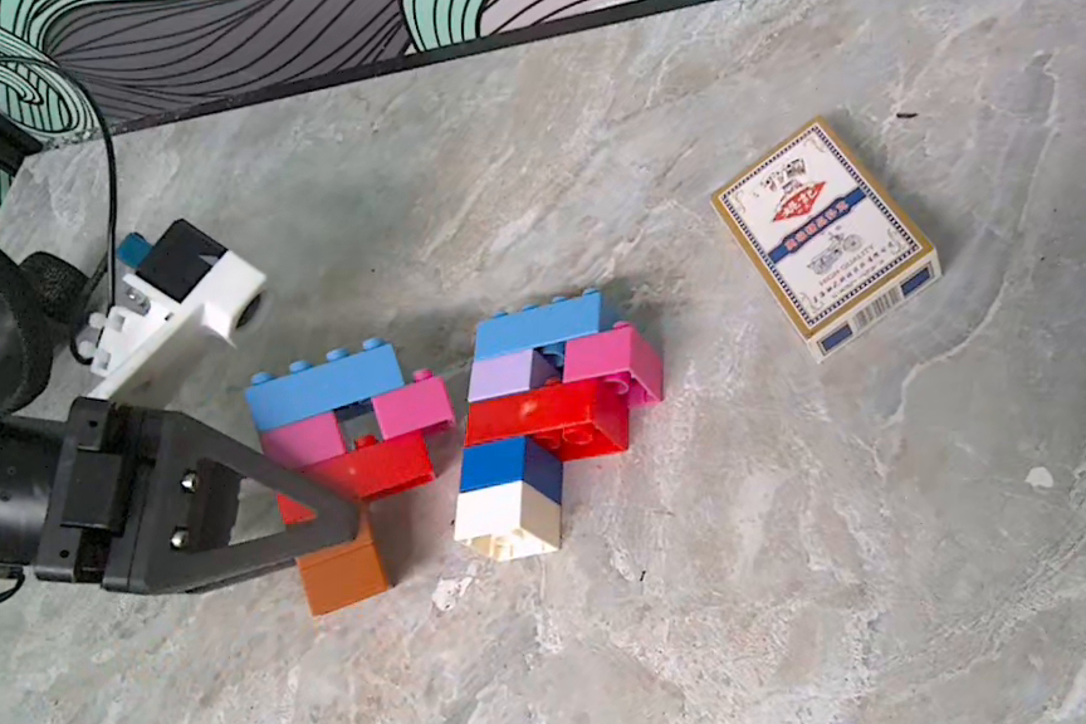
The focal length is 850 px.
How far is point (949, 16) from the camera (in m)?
0.381
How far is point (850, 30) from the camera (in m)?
0.400
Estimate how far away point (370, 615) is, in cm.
38.4
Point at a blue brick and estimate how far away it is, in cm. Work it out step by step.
Position in the image: (346, 383)
Edges: (250, 409), (399, 364)
Apparent size = sqrt((399 - 250)**2 + (409 - 364)**2) = 156 px
Real size ~ 7.1 cm
Depth = focal length * real size / apparent size = 850 * 7.1 / 156 = 38.7 cm
